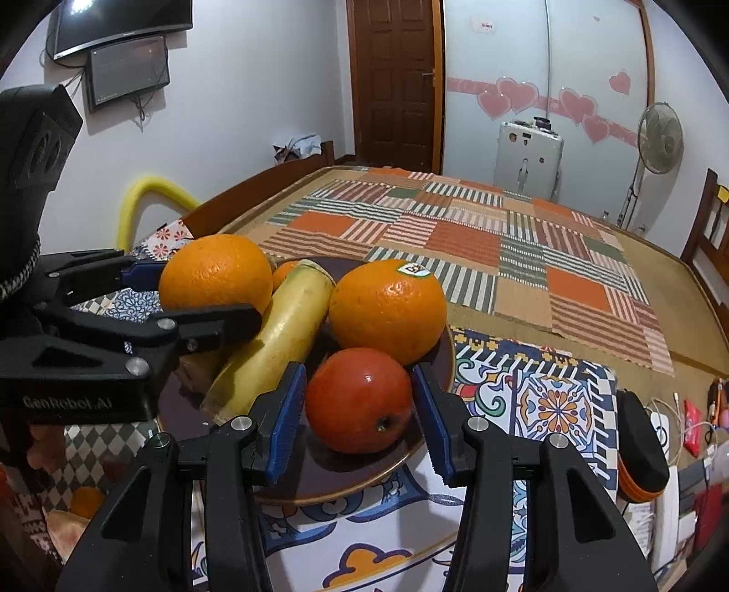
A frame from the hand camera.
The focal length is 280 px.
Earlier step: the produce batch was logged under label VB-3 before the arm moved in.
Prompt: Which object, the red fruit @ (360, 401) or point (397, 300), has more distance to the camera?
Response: point (397, 300)

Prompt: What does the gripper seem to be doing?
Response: Picking up fruit

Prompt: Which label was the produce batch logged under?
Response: VB-3

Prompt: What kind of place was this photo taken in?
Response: It is an indoor room with pale walls and a brown door.

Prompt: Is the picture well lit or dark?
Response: Fairly well lit

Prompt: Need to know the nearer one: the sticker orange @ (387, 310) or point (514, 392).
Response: the sticker orange @ (387, 310)

